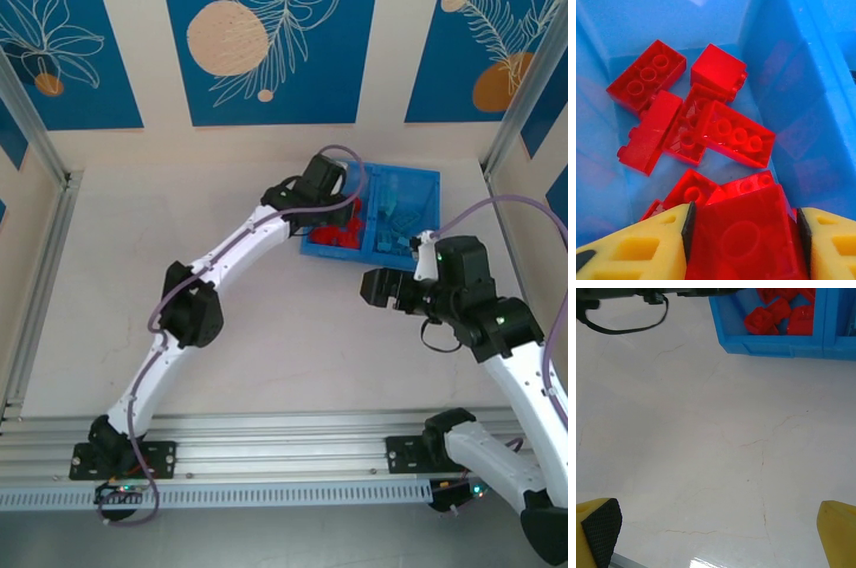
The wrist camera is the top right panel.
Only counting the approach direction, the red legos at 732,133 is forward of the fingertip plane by 11.5 centimeters.
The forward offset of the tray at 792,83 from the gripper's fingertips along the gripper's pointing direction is 10.7 centimeters.
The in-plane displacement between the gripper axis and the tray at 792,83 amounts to 3.0 centimeters to the right and 1.8 centimeters up.
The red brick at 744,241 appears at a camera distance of 7.8 centimeters.
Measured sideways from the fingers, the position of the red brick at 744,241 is 0.2 centimeters to the left.
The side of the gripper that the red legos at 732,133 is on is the left.
